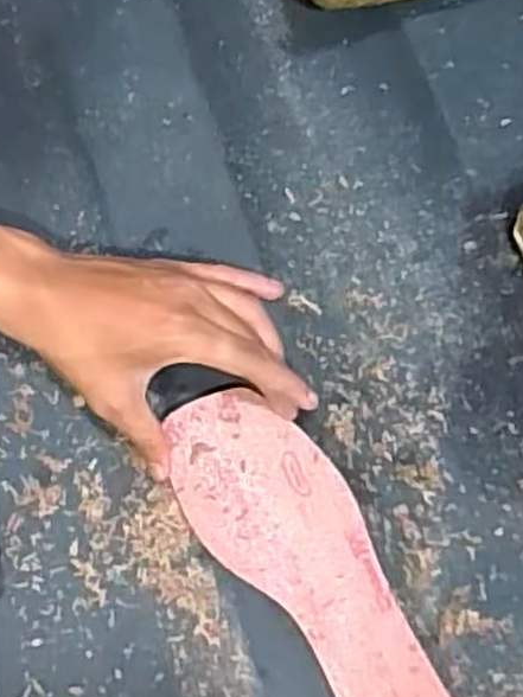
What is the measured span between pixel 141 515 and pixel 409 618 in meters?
0.17

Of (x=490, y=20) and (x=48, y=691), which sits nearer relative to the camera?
(x=48, y=691)

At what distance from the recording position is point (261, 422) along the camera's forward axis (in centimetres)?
49.7

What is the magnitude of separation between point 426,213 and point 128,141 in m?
0.20

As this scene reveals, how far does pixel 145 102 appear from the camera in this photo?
0.52 meters

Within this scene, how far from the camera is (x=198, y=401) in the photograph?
0.50 meters

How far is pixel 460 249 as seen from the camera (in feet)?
1.76

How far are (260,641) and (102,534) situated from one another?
10.8 centimetres

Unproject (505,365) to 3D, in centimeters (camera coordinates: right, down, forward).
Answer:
(14.8, 0.9, 53.2)

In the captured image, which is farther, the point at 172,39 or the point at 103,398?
the point at 172,39

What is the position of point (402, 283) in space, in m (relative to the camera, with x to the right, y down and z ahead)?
(0.089, -0.043, 0.545)

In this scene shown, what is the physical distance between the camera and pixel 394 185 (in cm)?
55.2

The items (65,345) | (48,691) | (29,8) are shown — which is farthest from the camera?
(29,8)

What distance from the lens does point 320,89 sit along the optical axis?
22.04 inches

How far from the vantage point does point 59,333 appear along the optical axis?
0.43 m

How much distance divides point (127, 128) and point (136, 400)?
0.596 feet

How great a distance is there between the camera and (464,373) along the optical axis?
1.763 feet

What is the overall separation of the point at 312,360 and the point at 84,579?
0.18m

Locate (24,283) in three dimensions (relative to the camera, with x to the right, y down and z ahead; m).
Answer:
(-0.124, -0.034, 0.428)

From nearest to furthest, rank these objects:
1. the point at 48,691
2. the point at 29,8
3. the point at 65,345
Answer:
1. the point at 65,345
2. the point at 48,691
3. the point at 29,8

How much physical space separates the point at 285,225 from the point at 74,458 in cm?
19.7

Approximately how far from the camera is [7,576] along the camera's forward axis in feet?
1.60

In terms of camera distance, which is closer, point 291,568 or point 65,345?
point 65,345
